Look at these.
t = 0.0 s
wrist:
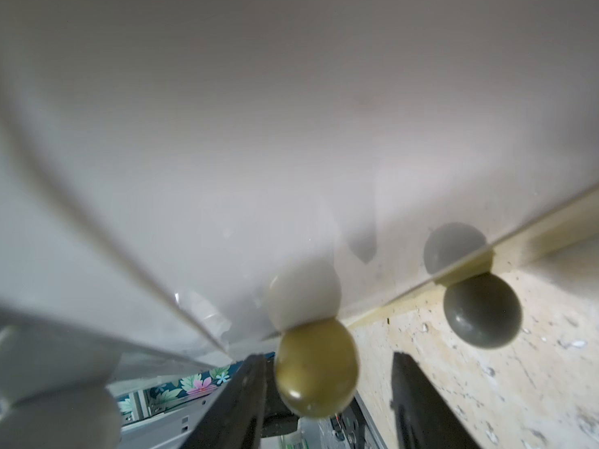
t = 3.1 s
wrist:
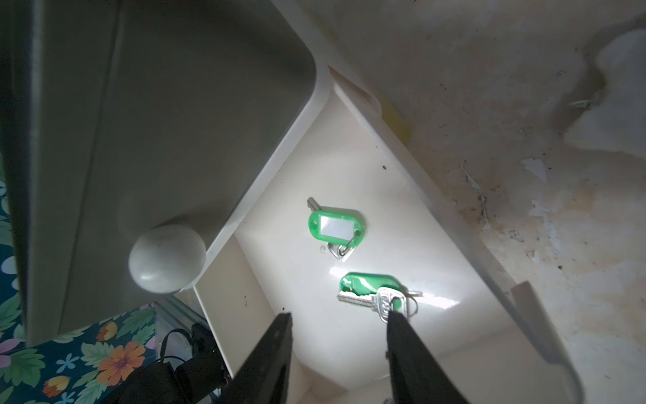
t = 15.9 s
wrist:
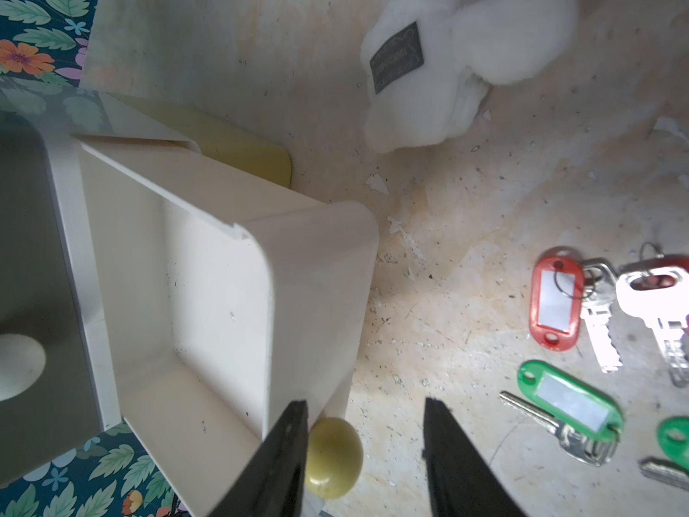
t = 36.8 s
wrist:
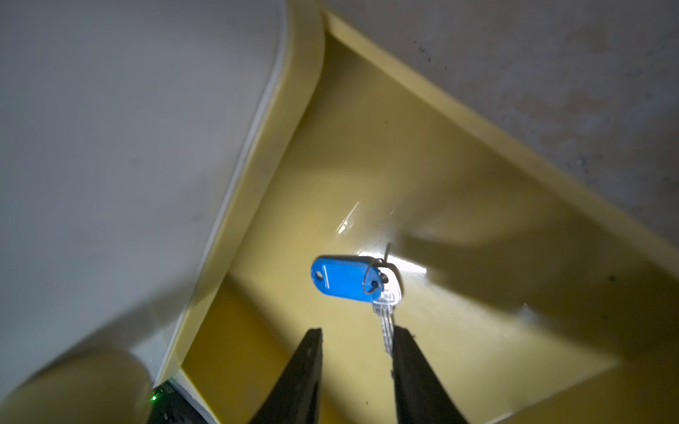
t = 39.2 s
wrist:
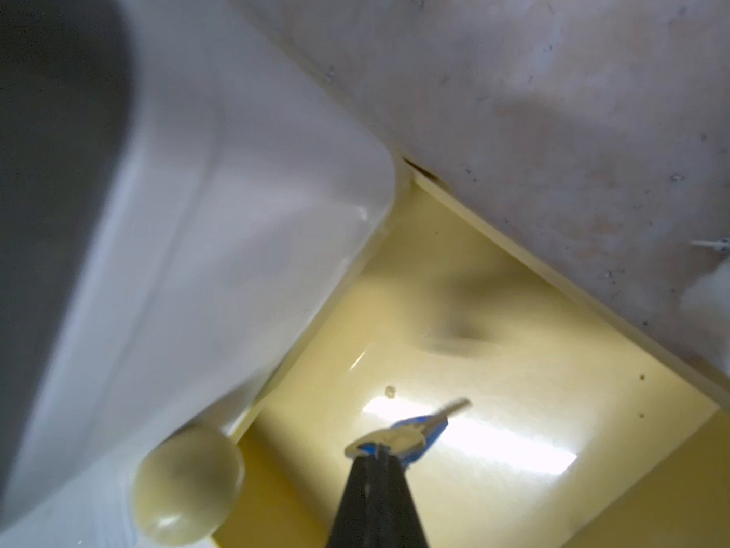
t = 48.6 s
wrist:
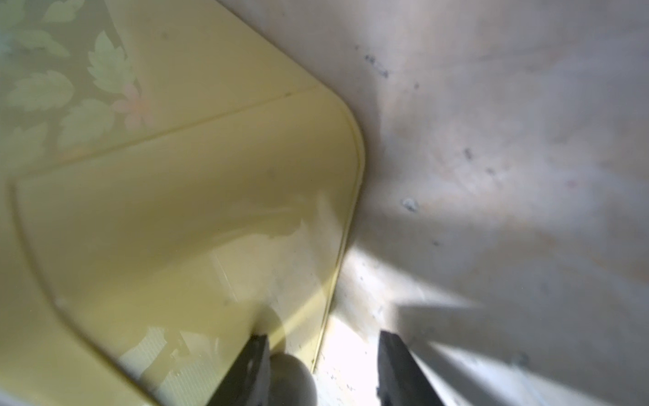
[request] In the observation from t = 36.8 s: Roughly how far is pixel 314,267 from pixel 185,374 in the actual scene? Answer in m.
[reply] Around 0.099 m.
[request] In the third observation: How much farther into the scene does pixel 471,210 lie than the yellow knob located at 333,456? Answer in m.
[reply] 0.038 m farther.
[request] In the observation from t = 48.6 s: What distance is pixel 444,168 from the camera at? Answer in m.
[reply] It's roughly 0.064 m from the lens.
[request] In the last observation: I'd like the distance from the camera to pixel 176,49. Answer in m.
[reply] Somewhere near 0.078 m.
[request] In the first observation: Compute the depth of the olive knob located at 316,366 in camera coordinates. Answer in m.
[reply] Depth: 0.086 m.
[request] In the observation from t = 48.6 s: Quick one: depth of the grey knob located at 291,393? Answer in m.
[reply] 0.103 m from the camera.
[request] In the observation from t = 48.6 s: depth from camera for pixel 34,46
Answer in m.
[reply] About 0.069 m from the camera.
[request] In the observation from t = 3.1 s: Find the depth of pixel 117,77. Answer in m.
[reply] I'd estimate 0.052 m.
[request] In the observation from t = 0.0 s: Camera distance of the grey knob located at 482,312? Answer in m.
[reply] Close to 0.100 m.
